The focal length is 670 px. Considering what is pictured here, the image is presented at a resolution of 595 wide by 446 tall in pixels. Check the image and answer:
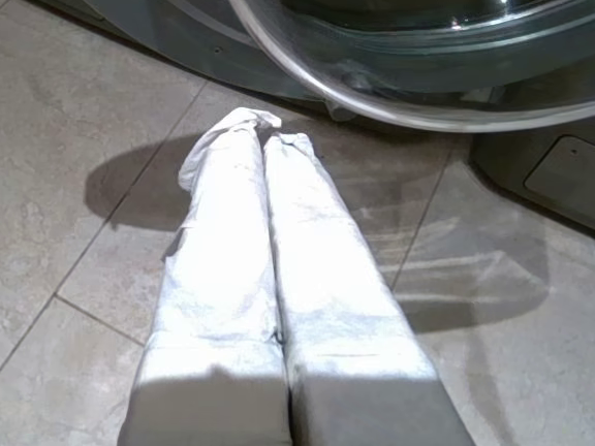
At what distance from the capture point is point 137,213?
2.653ft

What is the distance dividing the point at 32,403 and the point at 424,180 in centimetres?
54.5

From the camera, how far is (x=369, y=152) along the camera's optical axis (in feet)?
2.975

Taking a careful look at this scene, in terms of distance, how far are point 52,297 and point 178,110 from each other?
30.5 centimetres

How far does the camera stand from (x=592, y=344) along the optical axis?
824mm

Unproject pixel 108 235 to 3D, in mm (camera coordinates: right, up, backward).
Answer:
(-229, -16, -789)

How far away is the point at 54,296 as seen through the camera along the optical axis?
74.3 centimetres

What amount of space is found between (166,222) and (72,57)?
300 millimetres

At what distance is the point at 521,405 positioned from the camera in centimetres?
77.7

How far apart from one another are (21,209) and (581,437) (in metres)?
0.677

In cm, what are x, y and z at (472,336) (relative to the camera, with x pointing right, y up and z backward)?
(19.2, -12.7, -80.6)

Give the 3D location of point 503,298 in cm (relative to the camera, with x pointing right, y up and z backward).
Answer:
(23.4, -8.7, -83.4)

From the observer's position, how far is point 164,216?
81.3 cm

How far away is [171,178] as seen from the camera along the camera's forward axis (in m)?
0.838

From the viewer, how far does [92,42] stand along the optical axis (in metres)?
0.926

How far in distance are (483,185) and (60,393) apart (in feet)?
1.900

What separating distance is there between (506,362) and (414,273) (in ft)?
0.452

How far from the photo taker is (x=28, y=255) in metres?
0.761
